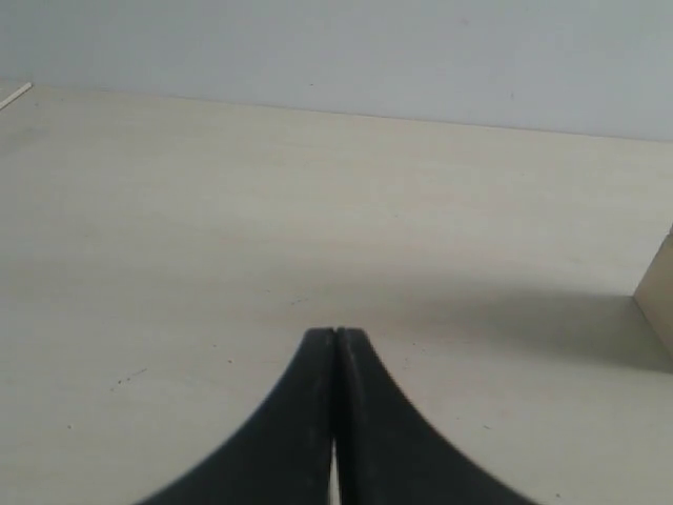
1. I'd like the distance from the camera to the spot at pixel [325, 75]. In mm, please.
Approximately 636 millimetres
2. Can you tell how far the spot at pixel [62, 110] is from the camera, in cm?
Approximately 59.8 centimetres
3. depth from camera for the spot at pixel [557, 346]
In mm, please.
Approximately 366 millimetres
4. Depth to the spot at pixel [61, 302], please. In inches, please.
Approximately 14.1 inches
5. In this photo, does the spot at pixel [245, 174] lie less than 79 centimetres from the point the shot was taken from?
Yes
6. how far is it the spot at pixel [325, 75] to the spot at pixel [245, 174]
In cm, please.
Approximately 19.4 centimetres
